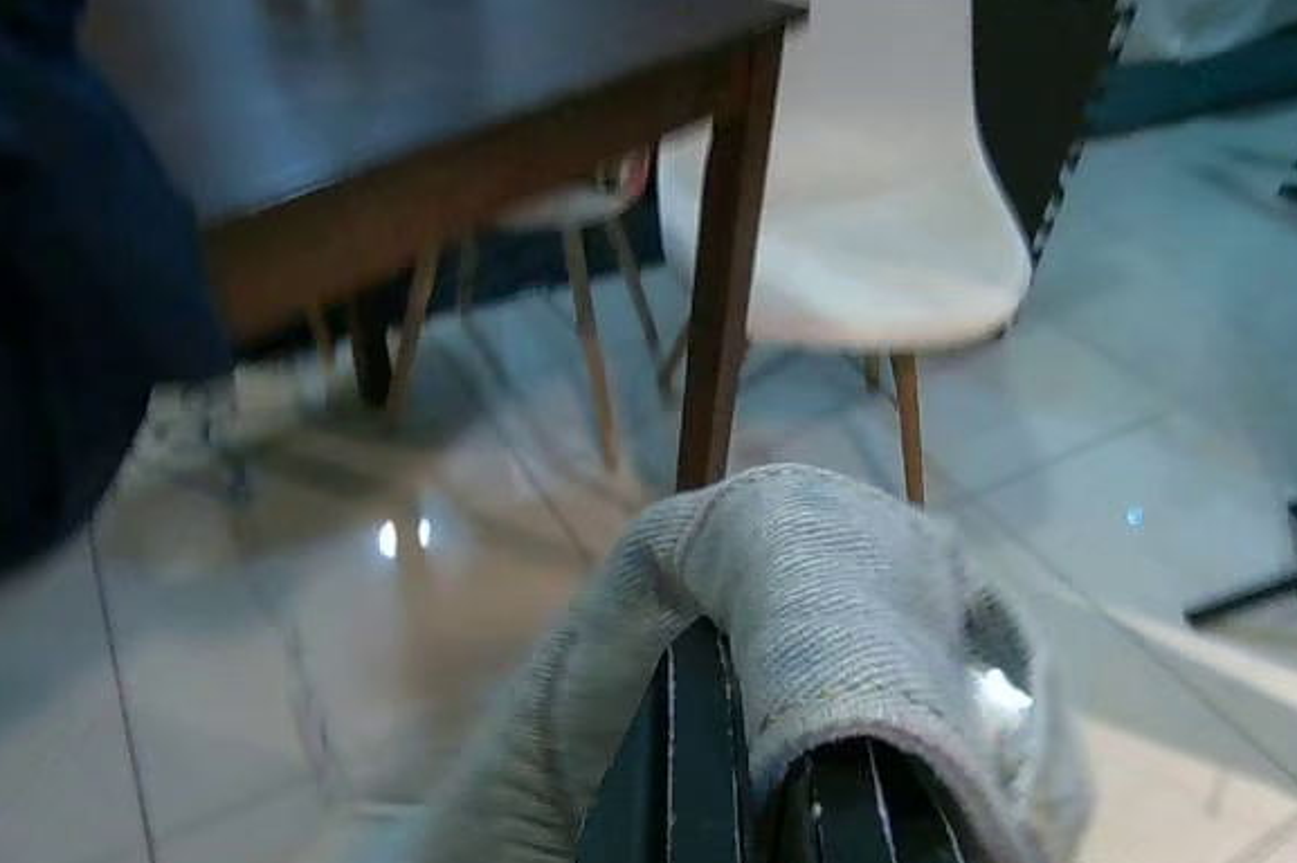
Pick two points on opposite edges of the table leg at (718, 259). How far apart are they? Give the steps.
True span ≈ 5.4 cm
Opposite edges: (697, 257), (753, 264)
Span in pixels = √((753 - 697)² + (264 - 257)²) = 56 px
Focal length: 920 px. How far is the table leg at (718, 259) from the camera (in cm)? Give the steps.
Depth = focal length × true span / span in pixels = 920 × 5.4 / 56 = 88.7 cm
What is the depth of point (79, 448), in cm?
37.2
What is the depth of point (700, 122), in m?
0.708
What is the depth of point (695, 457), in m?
1.016
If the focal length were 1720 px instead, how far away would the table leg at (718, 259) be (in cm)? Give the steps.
Depth = focal length × true span / span in pixels = 1720 × 5.4 / 56 = 165.9 cm
